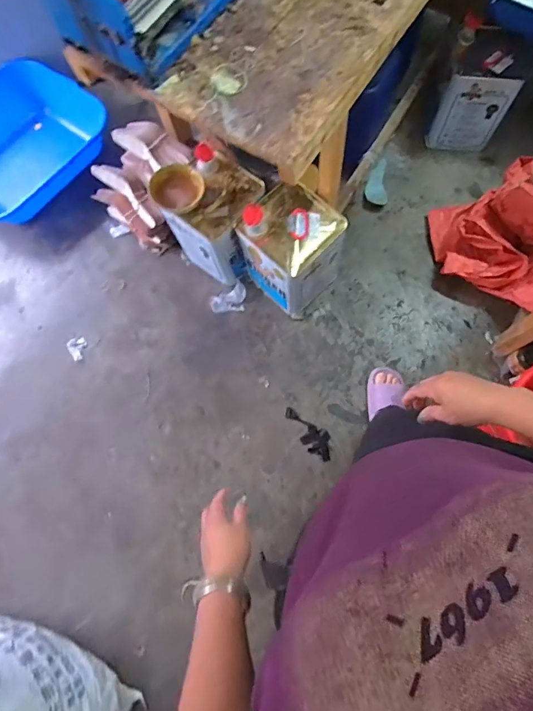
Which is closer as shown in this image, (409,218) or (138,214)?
(138,214)

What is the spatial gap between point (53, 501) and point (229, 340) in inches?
27.26

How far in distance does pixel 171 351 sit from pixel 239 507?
874mm

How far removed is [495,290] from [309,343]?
64.4 centimetres

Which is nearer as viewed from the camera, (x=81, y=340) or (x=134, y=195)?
(x=134, y=195)

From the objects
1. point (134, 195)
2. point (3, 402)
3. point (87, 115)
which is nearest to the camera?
point (134, 195)

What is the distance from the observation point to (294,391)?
140.3 centimetres

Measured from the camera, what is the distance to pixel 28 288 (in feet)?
5.08

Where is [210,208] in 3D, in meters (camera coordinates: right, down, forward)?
(-0.157, -0.419, 1.177)

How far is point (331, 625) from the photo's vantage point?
8.81 inches

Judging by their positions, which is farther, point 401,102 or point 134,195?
point 401,102

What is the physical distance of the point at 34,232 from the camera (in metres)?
1.59

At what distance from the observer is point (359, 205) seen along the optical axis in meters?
1.53

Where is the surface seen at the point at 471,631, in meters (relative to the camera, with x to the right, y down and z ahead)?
(0.087, 0.114, 0.190)

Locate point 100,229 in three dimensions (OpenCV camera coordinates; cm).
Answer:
(-59.7, -46.7, 155.9)

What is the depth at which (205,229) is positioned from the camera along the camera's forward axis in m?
1.17

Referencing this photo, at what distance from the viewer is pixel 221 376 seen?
1435 millimetres

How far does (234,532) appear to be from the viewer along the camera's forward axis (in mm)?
632

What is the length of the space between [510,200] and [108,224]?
1.38m

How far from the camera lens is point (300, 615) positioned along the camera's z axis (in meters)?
0.24

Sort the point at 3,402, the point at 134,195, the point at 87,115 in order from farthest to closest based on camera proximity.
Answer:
1. the point at 87,115
2. the point at 3,402
3. the point at 134,195

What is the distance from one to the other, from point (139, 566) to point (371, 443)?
74.6 centimetres

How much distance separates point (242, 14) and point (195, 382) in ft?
3.40
